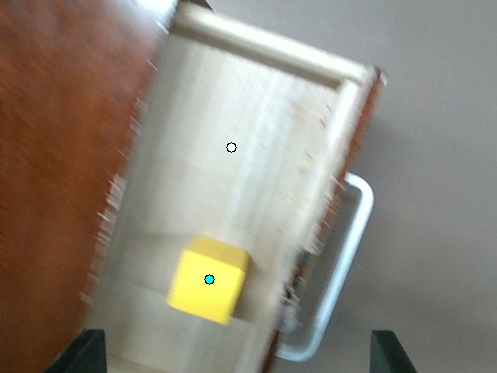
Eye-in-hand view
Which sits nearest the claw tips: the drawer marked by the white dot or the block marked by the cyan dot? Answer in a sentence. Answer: Closer one's the block.
